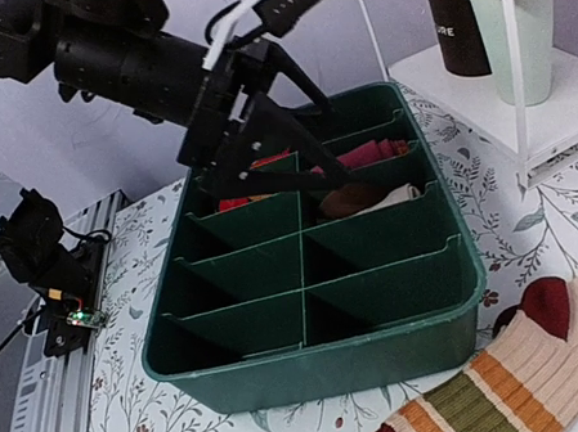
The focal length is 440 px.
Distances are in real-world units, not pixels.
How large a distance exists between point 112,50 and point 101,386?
0.327m

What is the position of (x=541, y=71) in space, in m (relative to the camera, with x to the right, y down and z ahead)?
(0.255, -0.150, 0.380)

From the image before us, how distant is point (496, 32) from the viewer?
36.9 centimetres

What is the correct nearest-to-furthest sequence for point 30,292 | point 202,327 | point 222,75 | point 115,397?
1. point 222,75
2. point 202,327
3. point 115,397
4. point 30,292

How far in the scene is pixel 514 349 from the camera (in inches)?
10.11

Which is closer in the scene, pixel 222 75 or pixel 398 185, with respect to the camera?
pixel 222 75

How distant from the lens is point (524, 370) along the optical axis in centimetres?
24.9

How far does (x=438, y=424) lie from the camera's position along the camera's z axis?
252 millimetres

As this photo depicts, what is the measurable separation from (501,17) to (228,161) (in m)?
0.299

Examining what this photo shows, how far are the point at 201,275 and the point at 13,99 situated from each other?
475 millimetres

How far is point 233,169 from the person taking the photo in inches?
9.64

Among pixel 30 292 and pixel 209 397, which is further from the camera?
pixel 30 292

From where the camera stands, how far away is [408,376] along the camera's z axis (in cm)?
28.2

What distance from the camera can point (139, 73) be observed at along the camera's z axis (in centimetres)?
25.4

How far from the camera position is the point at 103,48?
248 millimetres

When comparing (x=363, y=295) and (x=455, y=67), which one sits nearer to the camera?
(x=363, y=295)

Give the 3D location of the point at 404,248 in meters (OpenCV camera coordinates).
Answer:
(0.095, 0.026, 0.353)

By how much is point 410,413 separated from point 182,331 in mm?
182

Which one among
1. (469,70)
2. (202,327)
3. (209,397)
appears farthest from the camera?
(469,70)

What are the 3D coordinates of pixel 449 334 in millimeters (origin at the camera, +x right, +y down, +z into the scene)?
(95, 69, 240)

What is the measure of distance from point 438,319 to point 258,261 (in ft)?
0.595

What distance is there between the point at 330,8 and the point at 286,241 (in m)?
0.423

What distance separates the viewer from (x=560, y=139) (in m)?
0.359
